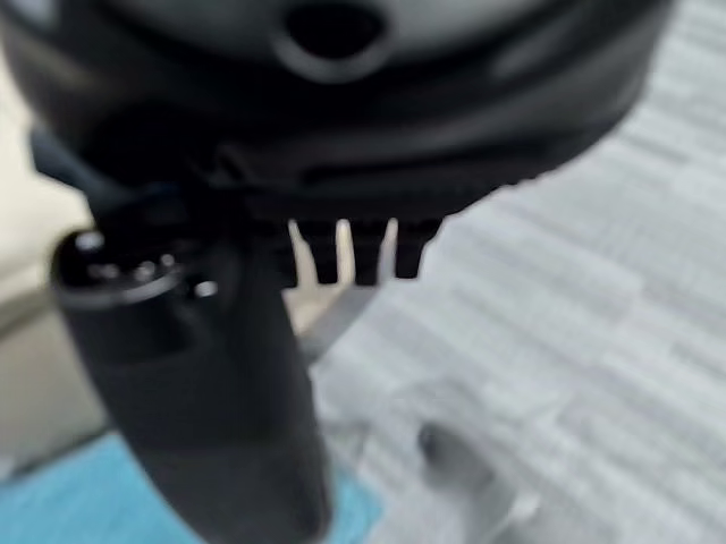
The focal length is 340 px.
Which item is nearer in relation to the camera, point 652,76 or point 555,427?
point 555,427

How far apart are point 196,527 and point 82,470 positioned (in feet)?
0.934

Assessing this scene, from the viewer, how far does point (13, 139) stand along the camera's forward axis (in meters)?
0.362

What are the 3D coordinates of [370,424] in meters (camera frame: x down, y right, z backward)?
(0.234, 0.014, -0.571)

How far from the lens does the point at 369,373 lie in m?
0.603

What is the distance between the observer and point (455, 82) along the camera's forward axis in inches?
1.74

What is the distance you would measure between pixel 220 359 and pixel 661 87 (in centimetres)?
98.9

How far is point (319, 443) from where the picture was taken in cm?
11.9

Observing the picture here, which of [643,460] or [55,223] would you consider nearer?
[55,223]

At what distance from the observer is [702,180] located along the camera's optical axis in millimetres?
617

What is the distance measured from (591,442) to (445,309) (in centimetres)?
28.8

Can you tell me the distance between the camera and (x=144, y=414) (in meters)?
0.081

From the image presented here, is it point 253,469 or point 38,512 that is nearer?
point 253,469

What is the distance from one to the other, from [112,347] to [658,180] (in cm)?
84.7

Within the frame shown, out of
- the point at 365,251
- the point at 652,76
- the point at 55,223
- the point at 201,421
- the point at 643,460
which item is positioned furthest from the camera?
the point at 652,76

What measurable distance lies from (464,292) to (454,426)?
22.9 cm

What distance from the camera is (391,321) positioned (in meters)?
0.631

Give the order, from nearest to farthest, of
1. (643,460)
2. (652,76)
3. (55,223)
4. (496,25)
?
(496,25)
(55,223)
(643,460)
(652,76)

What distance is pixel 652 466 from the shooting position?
0.480 meters

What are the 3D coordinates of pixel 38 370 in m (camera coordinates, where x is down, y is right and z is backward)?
(0.065, -0.244, -0.257)

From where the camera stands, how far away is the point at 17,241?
0.240m

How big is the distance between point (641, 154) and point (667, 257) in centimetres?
21.8

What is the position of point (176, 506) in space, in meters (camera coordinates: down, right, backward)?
(0.063, -0.053, -0.097)
